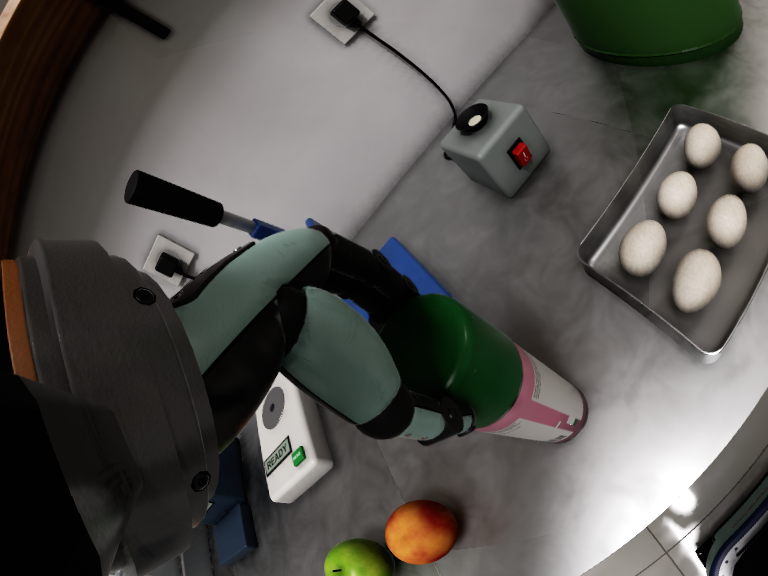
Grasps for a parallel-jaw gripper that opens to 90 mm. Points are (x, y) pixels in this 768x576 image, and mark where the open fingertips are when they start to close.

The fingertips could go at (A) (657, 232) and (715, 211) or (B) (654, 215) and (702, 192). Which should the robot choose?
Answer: B

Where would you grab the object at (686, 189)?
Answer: [[648, 219], [707, 188]]

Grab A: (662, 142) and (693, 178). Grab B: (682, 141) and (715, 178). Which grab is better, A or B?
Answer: B

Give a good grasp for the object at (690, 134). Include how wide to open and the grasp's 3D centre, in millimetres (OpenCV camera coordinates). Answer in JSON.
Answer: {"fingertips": [[673, 171], [730, 142]], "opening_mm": 85, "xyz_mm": [330, -136, 218]}

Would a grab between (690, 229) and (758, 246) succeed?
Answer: Yes

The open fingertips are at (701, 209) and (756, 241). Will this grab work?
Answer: Yes

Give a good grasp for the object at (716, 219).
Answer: [[696, 223], [753, 236]]

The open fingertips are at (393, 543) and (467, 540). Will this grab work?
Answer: Yes

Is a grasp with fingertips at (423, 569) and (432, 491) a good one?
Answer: Yes

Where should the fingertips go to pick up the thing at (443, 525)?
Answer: [[419, 490], [434, 571]]

